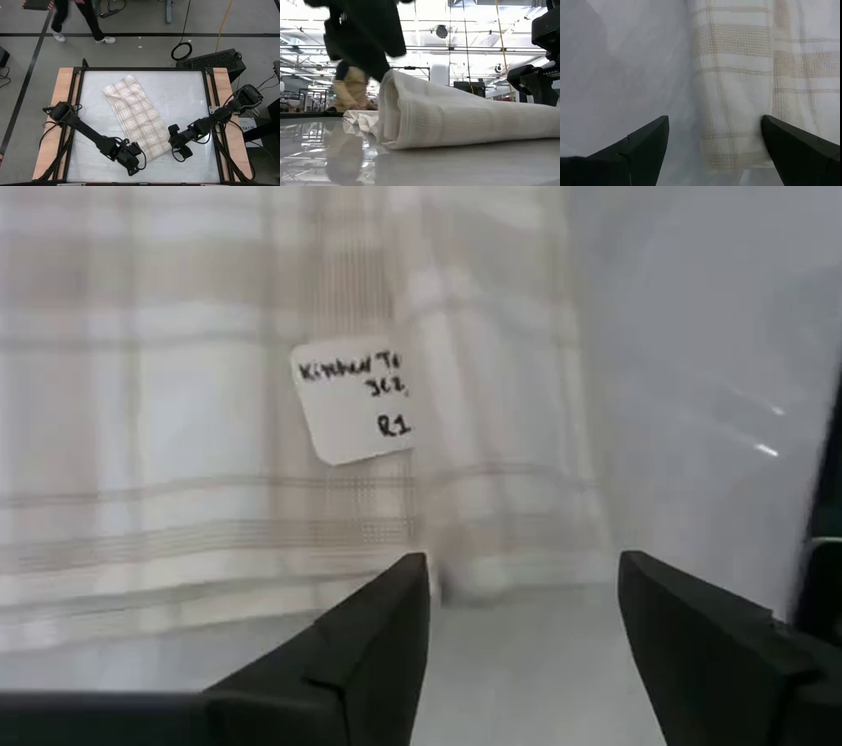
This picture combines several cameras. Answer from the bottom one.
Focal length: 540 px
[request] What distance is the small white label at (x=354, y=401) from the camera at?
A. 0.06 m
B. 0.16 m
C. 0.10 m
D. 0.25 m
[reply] B
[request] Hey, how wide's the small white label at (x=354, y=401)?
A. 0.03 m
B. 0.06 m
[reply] A
